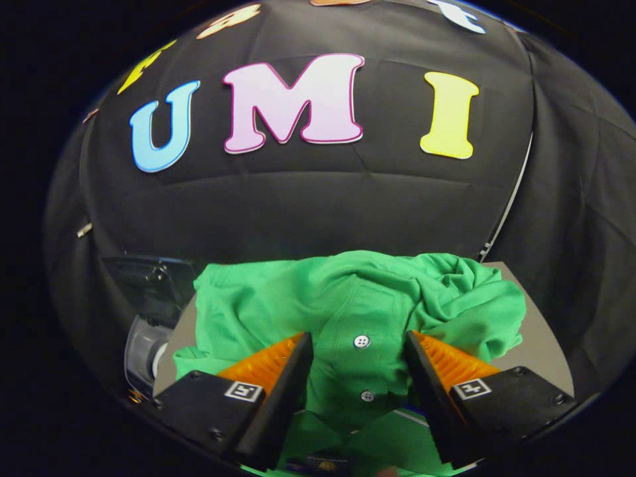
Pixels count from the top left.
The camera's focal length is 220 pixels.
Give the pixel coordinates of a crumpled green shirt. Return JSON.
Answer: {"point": [355, 298]}
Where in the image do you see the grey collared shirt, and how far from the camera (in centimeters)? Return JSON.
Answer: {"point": null, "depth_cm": null}
